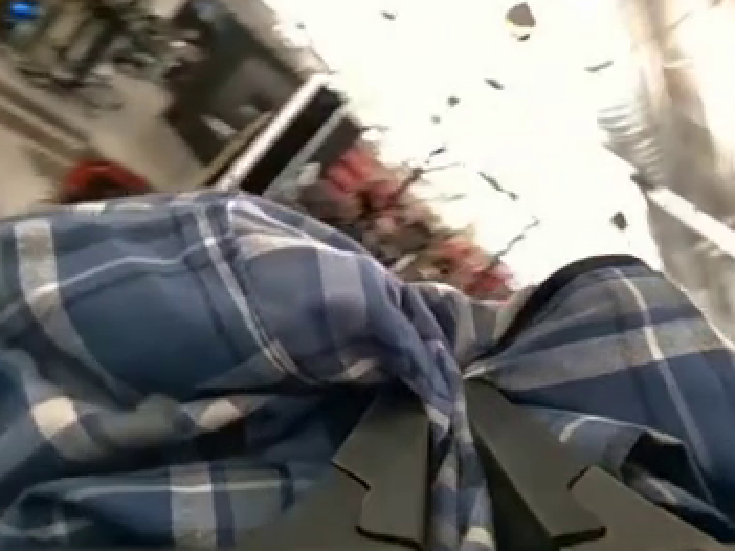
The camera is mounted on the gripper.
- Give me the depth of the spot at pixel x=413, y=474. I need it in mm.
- Approx. 70 millimetres.
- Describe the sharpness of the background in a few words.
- blurry, with motion blur
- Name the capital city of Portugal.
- Lisbon
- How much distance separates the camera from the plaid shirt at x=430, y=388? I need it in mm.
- Approx. 95 millimetres.
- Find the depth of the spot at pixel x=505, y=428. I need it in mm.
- Approx. 82 millimetres.
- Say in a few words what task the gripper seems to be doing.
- gripping and handling fabric
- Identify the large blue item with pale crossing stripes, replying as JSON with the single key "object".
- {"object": "plaid cloth, likely a shirt"}
